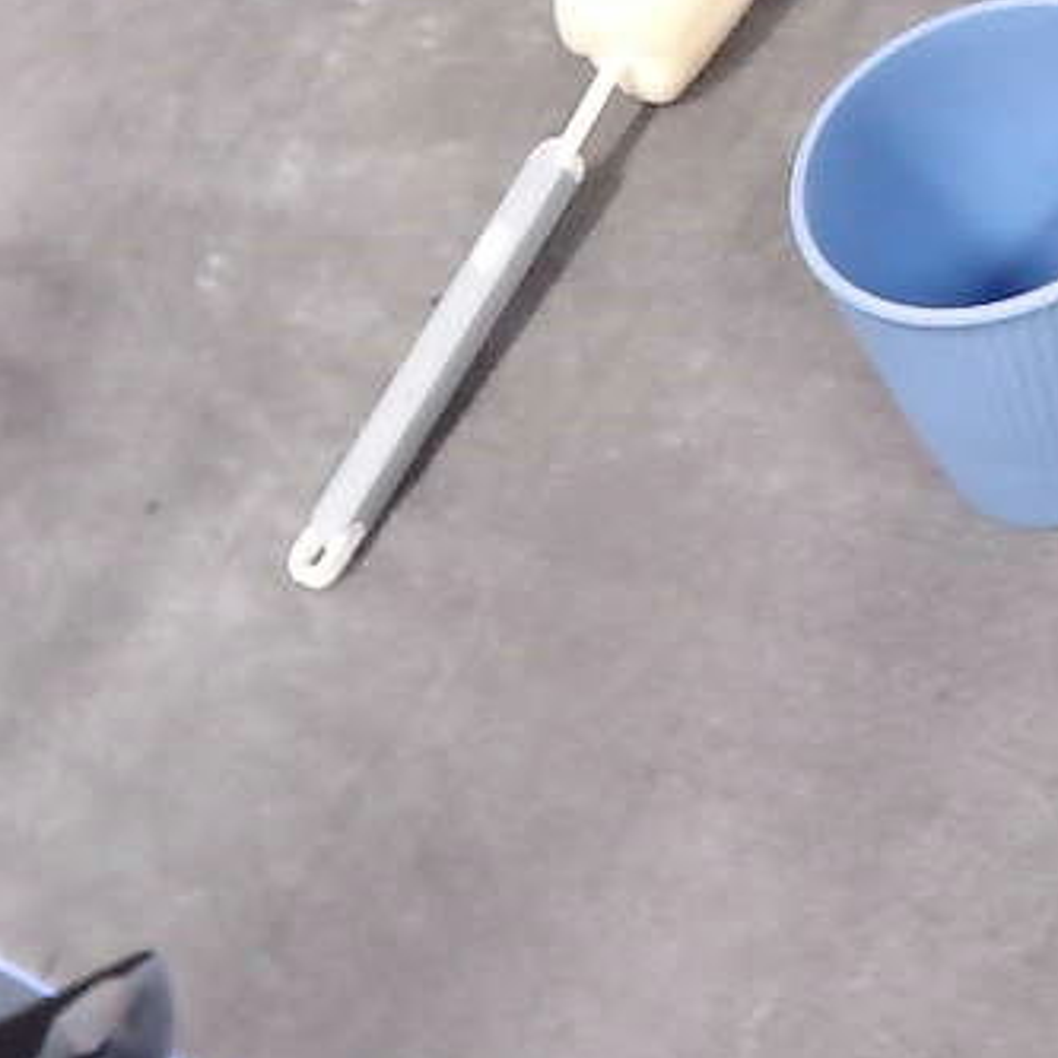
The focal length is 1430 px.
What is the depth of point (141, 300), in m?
0.541
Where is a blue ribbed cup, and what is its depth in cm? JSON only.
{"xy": [992, 169], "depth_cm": 34.2}
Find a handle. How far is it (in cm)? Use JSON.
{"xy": [366, 481], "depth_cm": 45.2}
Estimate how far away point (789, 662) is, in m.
0.389
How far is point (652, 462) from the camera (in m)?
0.431
